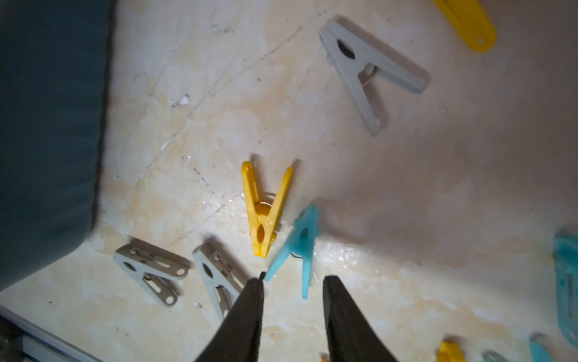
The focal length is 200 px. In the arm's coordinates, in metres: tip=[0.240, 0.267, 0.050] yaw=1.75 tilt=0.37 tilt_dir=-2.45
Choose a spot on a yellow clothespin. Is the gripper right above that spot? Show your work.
Yellow clothespin: pixel (263, 213)
Spot straight below the gripper: (307, 262)
Gap right in the picture ~ -0.027 m
Gap up in the picture ~ 0.027 m
Picture right, in the arm's axes = (cos(yaw), sin(yaw)) = (cos(1.75), sin(1.75)) = (-0.178, 0.984)
Picture up, in the arm's axes = (-sin(yaw), cos(yaw)) = (-0.984, -0.178)
Move = gap right * picture right + gap up * picture up = -0.027 * (-0.178, 0.984) + 0.027 * (-0.984, -0.178) = (-0.022, -0.031) m
New position = tip + move = (0.240, 0.267) + (-0.022, -0.031) = (0.218, 0.236) m
Length of the move = sqrt((-0.022)**2 + (-0.031)**2) = 0.038 m
Lined up (within 0.02 m)? 0.038 >= 0.02, so no
